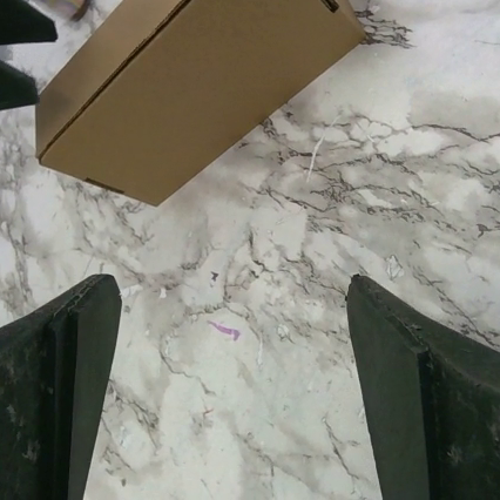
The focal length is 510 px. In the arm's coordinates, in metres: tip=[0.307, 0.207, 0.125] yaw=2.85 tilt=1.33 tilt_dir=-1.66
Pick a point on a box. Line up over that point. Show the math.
Box: pixel (234, 24)
Where the gripper would land: (392, 335)
Error right in the picture ≈ -0.035 m
Error up in the picture ≈ 0.147 m
Picture right, in the arm's axes = (cos(yaw), sin(yaw)) = (cos(2.85), sin(2.85)) = (-0.958, 0.287)
Picture up, in the arm's axes = (-sin(yaw), cos(yaw)) = (-0.287, -0.958)
Move = error right · picture right + error up · picture up = -0.035 · (-0.958, 0.287) + 0.147 · (-0.287, -0.958) = (-0.009, -0.151) m
Target = tip + move = (0.307, 0.207) + (-0.009, -0.151) = (0.298, 0.056) m
Distance to move = √((-0.009)² + (-0.151)²) = 0.151 m
Lined up already (within 0.02 m)? 0.151 ≥ 0.02, so no
